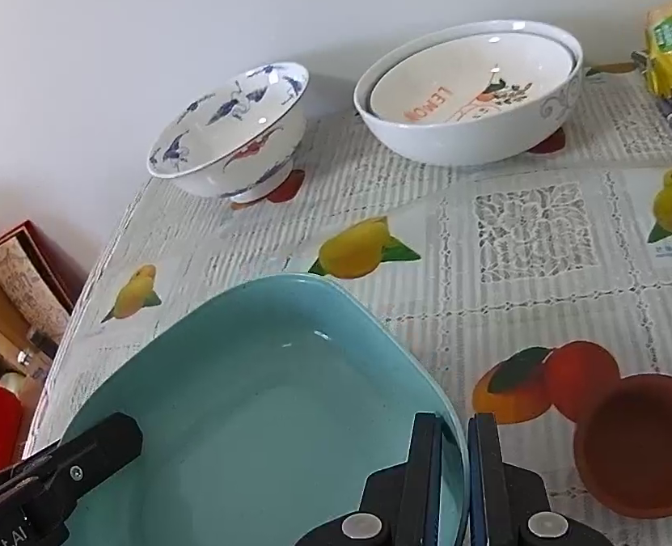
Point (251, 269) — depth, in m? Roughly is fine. roughly 0.42 meters
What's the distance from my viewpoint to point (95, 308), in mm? roughly 493 millimeters
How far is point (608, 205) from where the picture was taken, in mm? roughly 307 millimeters
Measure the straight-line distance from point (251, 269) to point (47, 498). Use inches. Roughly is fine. roughly 12 inches
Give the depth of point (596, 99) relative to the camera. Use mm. roughly 395 millimeters
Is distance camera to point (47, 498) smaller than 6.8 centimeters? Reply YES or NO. NO
